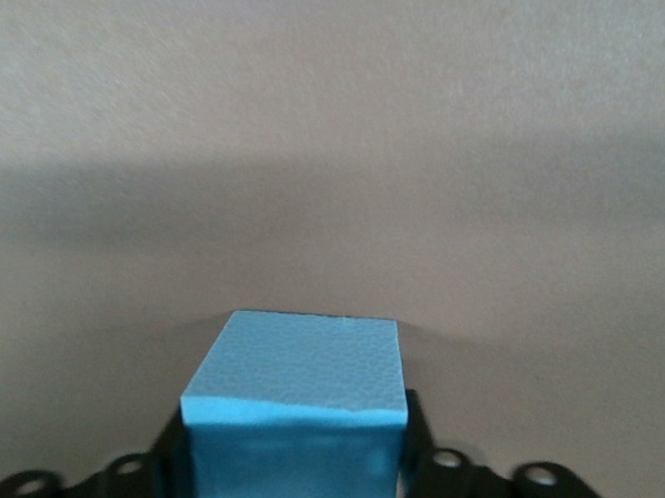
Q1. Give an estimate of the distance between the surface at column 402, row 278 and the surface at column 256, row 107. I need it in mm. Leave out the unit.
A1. 76

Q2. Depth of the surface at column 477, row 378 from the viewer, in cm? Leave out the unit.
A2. 18.1

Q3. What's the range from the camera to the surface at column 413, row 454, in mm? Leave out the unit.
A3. 123

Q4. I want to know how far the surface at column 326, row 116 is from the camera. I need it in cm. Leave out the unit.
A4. 16.2

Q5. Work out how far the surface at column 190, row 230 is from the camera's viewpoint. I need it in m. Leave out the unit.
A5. 0.174

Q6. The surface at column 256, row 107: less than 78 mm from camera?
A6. No

